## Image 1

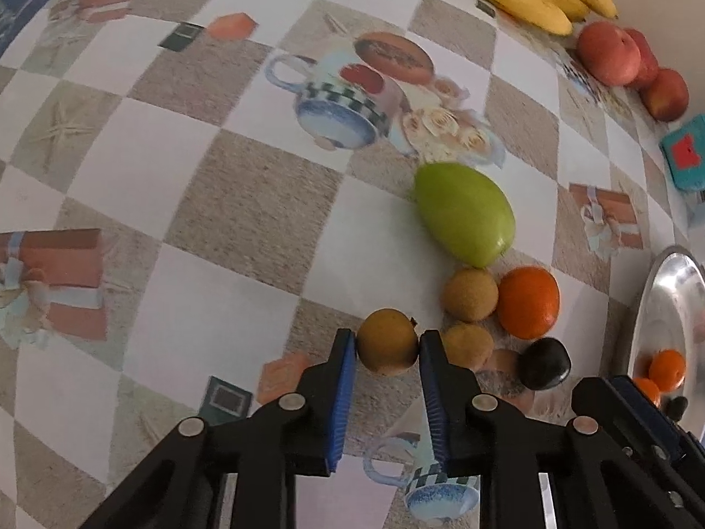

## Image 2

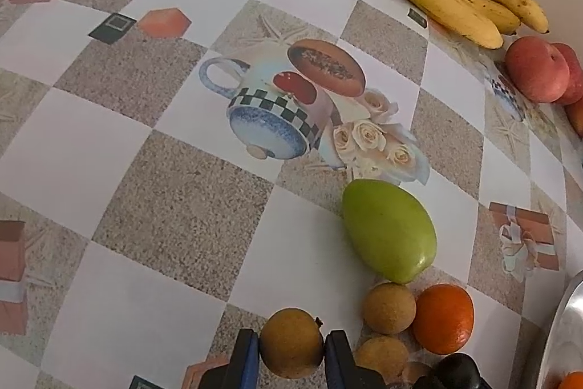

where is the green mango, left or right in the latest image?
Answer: Right.
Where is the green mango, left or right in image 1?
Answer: Right.
